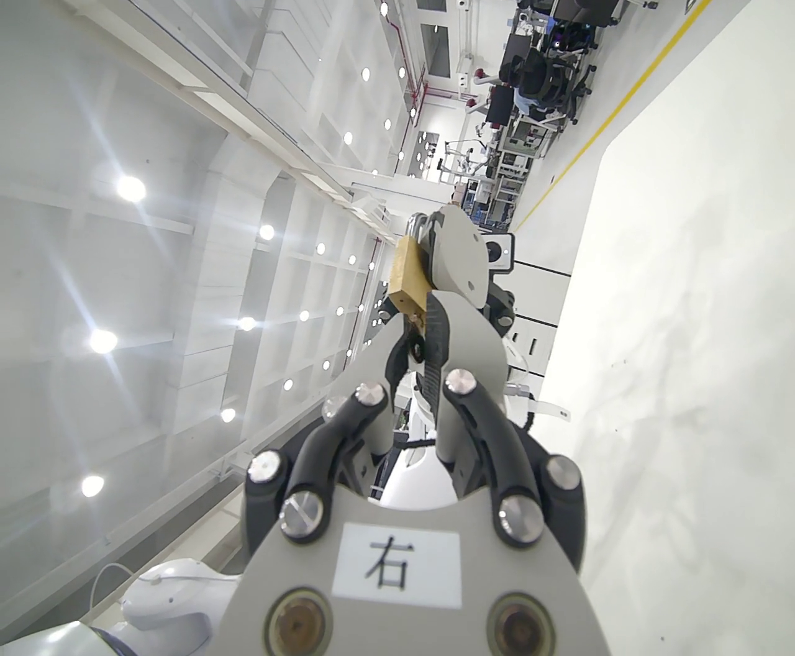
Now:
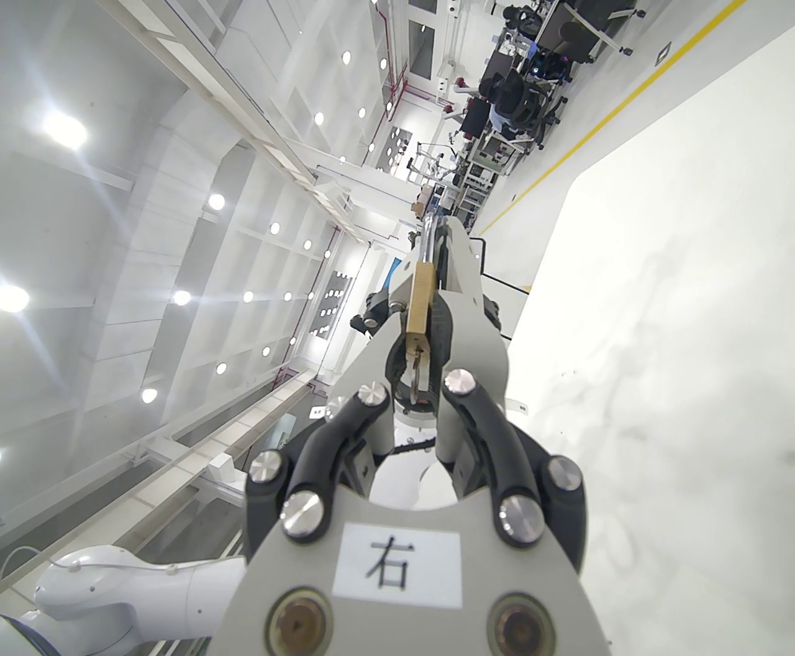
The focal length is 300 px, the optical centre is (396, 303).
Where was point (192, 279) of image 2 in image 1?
[254, 306]
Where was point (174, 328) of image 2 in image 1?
[243, 352]
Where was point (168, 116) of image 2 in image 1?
[214, 162]
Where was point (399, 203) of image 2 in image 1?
[434, 205]
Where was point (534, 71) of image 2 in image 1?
[555, 45]
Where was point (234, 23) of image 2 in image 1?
[259, 64]
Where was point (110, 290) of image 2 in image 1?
[185, 324]
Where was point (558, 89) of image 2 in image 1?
[584, 58]
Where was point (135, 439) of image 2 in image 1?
[219, 456]
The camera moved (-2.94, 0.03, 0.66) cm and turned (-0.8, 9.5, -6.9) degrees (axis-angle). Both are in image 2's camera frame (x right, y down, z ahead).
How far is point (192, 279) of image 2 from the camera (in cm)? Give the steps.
In image 1: (254, 306)
Lens distortion: small
Without the rotation = (254, 306) rotated by (0.8, -9.5, 6.9) degrees = (188, 280)
Parallax in x = 188 - 192 = -4 px, too small to triangulate
Depth by eye ≈ 459.5 cm
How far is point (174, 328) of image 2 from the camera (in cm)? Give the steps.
In image 1: (243, 352)
Lens distortion: too large to triangulate
Depth by eye ≈ 454.3 cm
